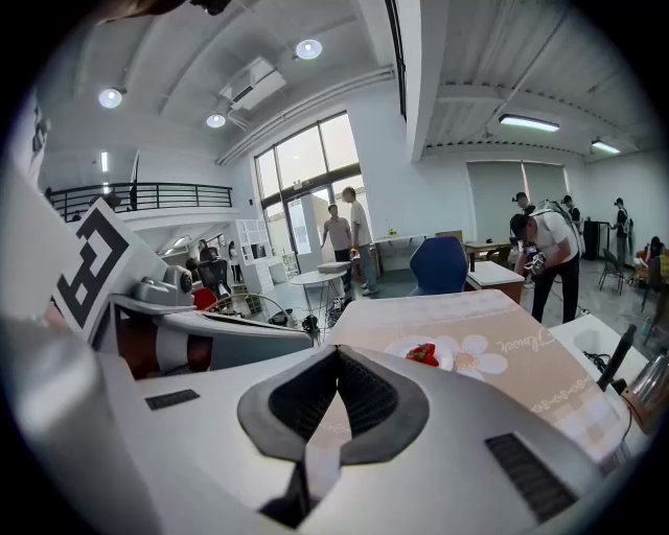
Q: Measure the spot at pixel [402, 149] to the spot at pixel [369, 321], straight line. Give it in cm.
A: roughly 401.3cm
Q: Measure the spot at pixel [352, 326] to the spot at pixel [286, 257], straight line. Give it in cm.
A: roughly 425.7cm
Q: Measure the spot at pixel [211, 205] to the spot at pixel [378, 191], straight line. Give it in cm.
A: roughly 523.8cm
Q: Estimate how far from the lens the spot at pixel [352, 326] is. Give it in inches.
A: The depth is 20.1in.
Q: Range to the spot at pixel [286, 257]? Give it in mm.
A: 4451mm, roughly.
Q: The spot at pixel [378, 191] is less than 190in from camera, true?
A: yes
